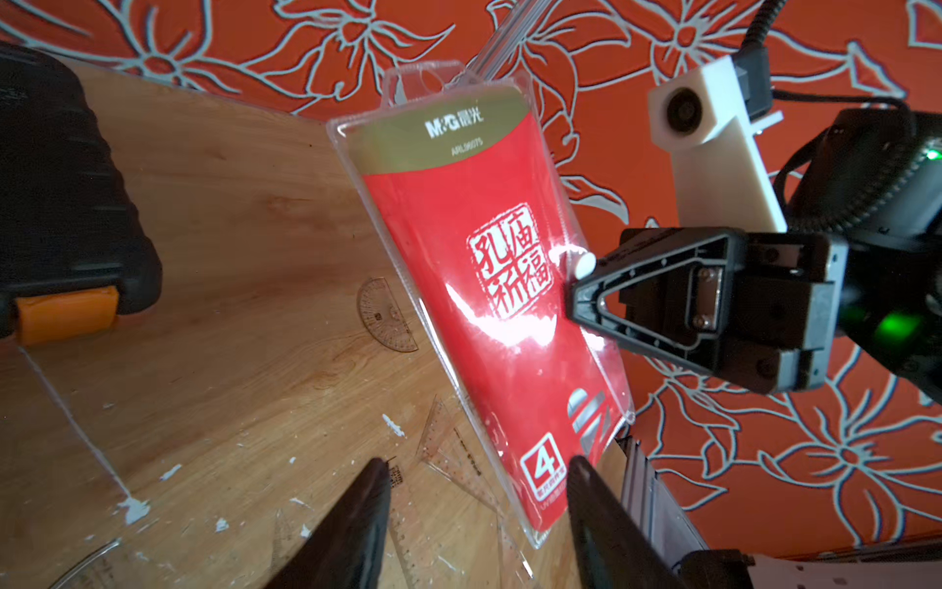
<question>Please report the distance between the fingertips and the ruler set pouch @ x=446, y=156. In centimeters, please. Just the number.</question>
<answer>10.4</answer>
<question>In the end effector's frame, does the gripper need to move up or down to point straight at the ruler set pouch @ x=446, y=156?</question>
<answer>up</answer>
